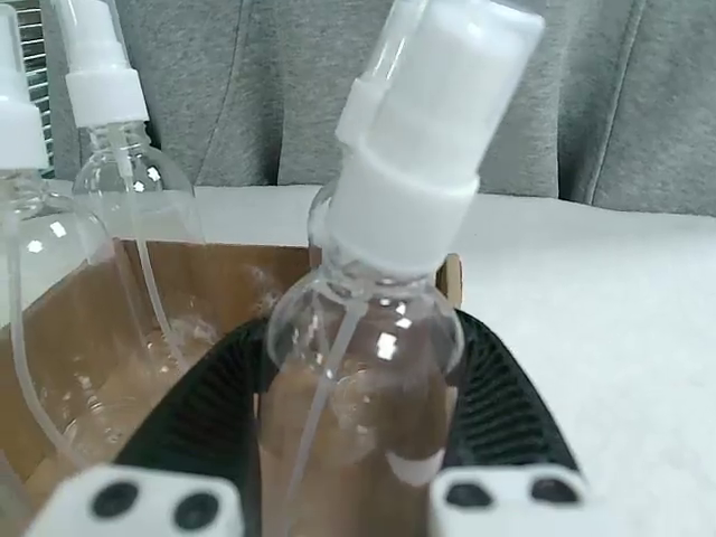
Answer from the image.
depth order the spot at [105, 445] vs the spot at [87, 53] - farther	the spot at [105, 445]
distance camera to the grey sofa @ [280, 90]	34.7 cm
which nearer the spot at [639, 81] vs the spot at [49, 226]	the spot at [49, 226]
